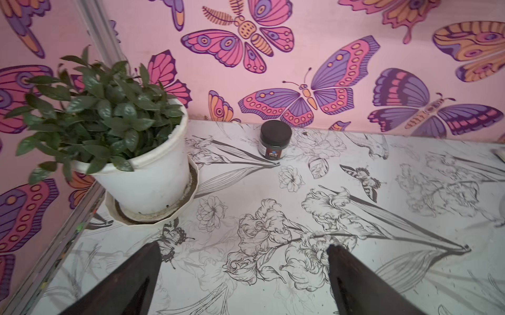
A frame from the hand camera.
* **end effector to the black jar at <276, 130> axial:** 29.7 centimeters
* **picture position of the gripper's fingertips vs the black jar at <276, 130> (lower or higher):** Lower
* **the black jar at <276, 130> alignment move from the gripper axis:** Right 6.2 centimeters; down 4.0 centimeters
